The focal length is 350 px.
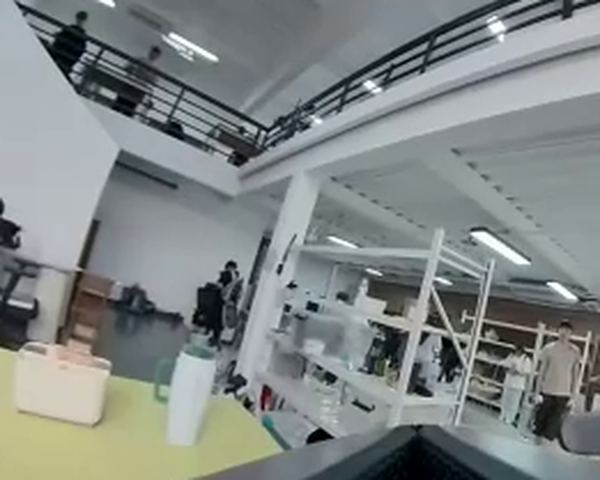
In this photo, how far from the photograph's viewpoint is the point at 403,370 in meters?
1.715

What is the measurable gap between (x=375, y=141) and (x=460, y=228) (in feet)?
8.734

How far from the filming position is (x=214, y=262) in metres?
6.930

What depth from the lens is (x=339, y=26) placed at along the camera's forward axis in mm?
5178

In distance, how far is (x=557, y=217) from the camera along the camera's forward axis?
2939mm

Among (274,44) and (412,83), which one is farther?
(274,44)

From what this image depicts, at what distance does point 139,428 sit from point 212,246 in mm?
6216

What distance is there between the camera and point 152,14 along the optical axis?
7418mm

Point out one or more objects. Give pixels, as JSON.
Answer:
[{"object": "yellow table", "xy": [14, 451]}]

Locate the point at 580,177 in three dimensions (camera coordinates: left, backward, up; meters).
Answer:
(-2.203, -2.160, 0.542)

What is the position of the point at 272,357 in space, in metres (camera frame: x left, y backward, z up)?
(0.312, -3.506, -1.180)

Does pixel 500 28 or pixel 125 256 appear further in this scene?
pixel 125 256

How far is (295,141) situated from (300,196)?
712mm

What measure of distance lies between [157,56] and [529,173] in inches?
277.72

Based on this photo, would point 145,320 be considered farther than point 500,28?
Yes

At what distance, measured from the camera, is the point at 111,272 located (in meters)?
6.078

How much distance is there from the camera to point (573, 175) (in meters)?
2.186

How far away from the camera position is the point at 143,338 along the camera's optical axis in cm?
473.7
